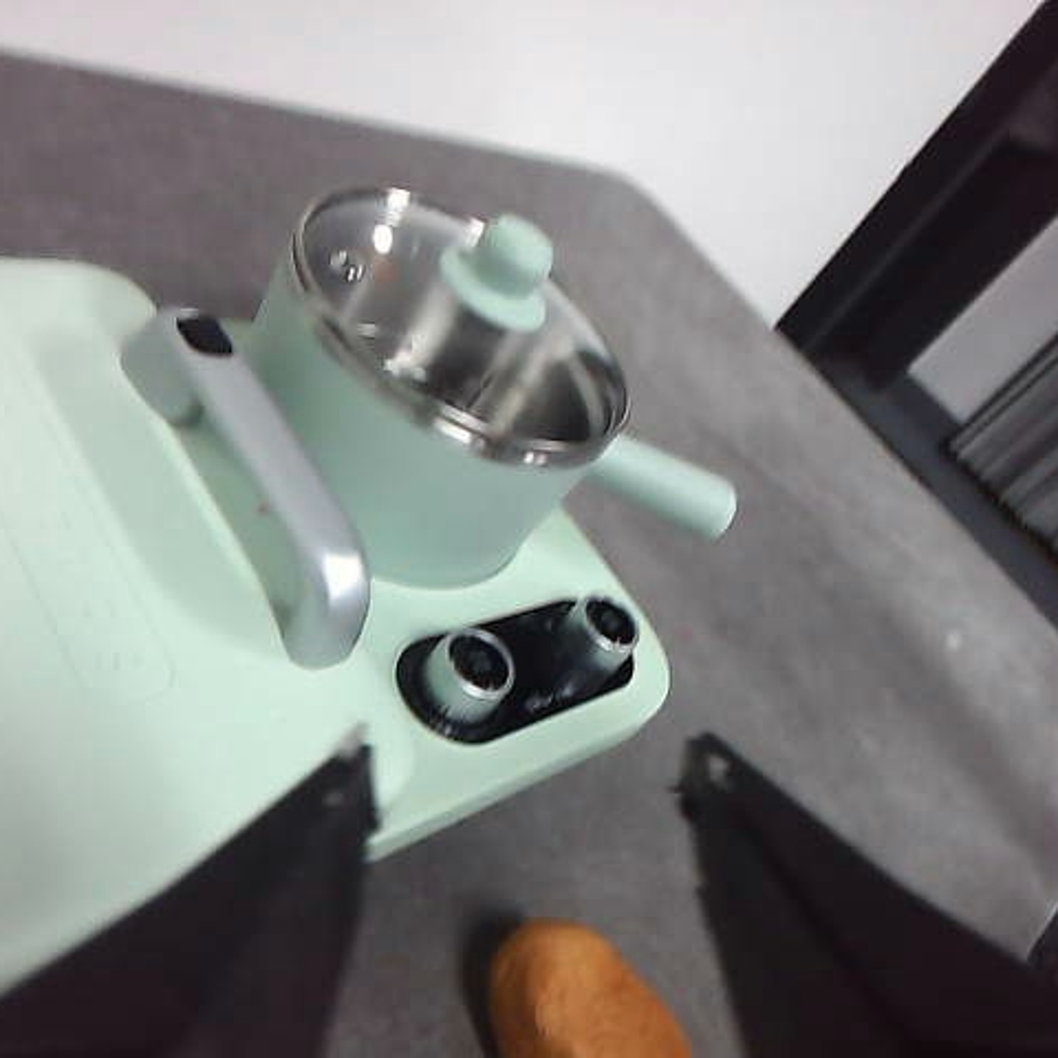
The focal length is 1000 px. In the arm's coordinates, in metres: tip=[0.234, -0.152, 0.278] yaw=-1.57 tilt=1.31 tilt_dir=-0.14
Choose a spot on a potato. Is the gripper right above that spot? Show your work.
Potato: at (580, 995)
Where the gripper would land: below the picture
Offset right in the picture ≈ 0.130 m
Offset up in the picture ≈ 0.105 m
Picture right, in the arm's axes = (cos(yaw), sin(yaw)) = (cos(-1.57), sin(-1.57)) = (0.001, -1.000)
Picture up, in the arm's axes = (-sin(yaw), cos(yaw)) = (1.000, 0.001)
Move = offset right × picture right + offset up × picture up = 0.130 × (0.001, -1.000) + 0.105 × (1.000, 0.001) = (0.105, -0.130) m
Goal = tip + move = (0.234, -0.152) + (0.105, -0.130) = (0.339, -0.282) m
Length of the move = √(0.105² + (-0.130)²) = 0.167 m
Lined up (within 0.02 m)? 0.167 ≥ 0.02, so no
